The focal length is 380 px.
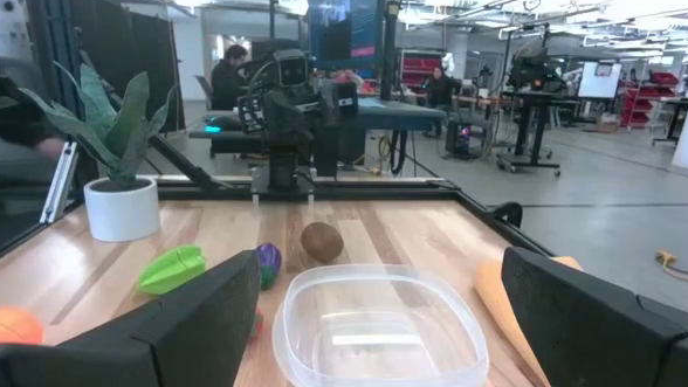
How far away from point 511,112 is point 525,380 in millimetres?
5036

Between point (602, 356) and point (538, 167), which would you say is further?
point (538, 167)

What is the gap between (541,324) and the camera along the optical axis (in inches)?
3.44

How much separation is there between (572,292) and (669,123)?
7123 millimetres

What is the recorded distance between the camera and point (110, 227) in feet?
1.772

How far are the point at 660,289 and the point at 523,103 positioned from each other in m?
2.923

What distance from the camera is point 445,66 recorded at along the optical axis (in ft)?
15.831

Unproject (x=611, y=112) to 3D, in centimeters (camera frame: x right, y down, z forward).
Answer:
(392.2, -118.4, 550.9)

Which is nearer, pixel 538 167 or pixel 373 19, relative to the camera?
pixel 373 19

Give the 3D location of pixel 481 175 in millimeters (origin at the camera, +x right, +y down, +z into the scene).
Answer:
(1606, -204, 4424)

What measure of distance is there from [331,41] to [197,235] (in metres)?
0.894

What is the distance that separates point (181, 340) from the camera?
6.6 cm

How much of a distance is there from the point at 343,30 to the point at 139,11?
13.076 ft

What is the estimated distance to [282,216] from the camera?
0.678 meters

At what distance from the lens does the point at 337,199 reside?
78.5 centimetres

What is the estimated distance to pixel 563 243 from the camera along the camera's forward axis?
2781mm

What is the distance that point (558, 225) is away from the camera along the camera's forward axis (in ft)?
10.294

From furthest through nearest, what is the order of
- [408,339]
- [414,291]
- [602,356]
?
1. [414,291]
2. [408,339]
3. [602,356]

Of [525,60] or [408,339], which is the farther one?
[525,60]

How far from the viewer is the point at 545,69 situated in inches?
170.37

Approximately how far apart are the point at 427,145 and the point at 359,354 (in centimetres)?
551.1

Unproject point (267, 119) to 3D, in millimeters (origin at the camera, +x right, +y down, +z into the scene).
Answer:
(-114, -109, 568)

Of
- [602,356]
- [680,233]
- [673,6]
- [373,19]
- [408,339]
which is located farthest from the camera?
[673,6]
